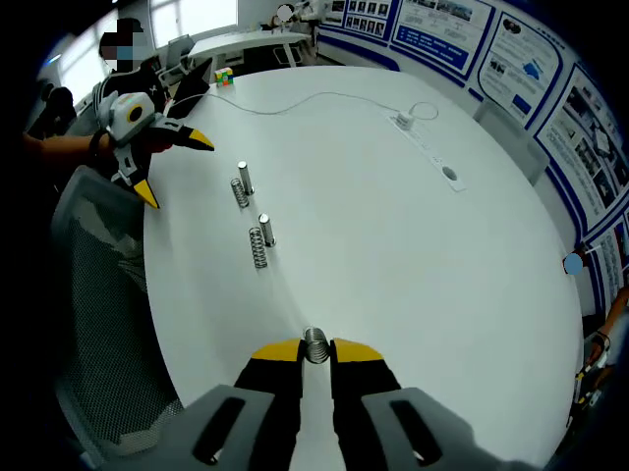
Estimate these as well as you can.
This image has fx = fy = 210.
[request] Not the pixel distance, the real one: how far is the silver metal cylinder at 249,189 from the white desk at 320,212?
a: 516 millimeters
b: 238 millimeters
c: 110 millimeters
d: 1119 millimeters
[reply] c: 110 millimeters
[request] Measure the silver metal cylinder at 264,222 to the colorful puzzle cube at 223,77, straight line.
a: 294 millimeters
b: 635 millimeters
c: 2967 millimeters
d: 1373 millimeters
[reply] b: 635 millimeters
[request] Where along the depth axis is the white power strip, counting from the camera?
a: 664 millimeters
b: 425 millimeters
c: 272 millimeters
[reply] b: 425 millimeters
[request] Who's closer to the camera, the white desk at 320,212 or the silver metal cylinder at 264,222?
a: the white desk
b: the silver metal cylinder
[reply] b: the silver metal cylinder
